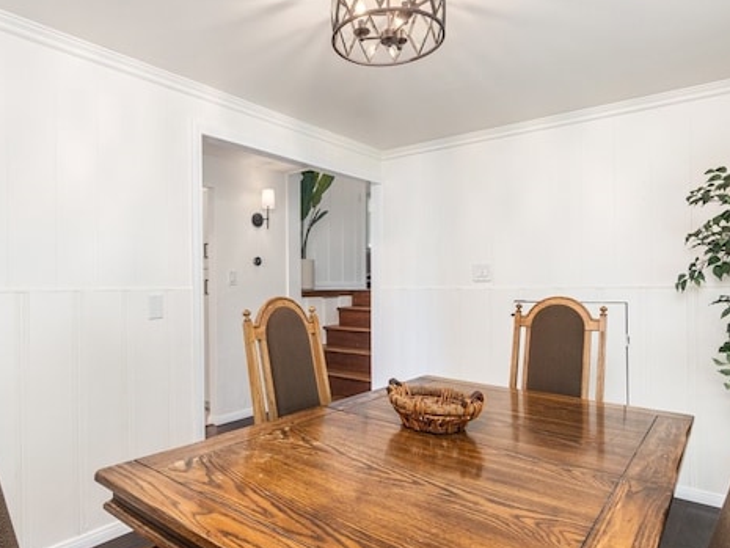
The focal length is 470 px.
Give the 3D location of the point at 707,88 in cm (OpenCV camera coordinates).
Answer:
(196, -107, 300)

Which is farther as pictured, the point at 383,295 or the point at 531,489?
the point at 383,295

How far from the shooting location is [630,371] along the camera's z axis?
319 centimetres

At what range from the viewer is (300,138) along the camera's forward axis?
3.41 m

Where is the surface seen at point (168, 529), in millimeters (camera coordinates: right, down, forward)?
(-414, 539, 943)

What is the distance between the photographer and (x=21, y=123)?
6.44ft

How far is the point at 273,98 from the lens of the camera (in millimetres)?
2941

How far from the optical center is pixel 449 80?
2.79 m

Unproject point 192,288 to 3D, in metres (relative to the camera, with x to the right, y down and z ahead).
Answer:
(-1.00, 0.08, 2.64)

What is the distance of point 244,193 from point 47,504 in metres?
2.98

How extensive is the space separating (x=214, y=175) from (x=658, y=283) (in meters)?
3.40

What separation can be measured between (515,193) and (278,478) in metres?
3.04

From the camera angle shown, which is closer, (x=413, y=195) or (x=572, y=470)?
(x=572, y=470)

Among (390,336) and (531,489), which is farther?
(390,336)

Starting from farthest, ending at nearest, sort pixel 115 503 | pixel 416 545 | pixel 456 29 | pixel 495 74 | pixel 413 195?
1. pixel 413 195
2. pixel 495 74
3. pixel 456 29
4. pixel 115 503
5. pixel 416 545

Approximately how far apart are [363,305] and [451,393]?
3.73 meters

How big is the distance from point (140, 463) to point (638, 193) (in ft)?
10.6

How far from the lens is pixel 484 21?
218cm

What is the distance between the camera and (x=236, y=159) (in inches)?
167

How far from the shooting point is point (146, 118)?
8.04ft

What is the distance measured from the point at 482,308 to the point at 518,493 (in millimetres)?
2707

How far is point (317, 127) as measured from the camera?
353cm

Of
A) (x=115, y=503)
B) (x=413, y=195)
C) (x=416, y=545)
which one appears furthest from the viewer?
(x=413, y=195)
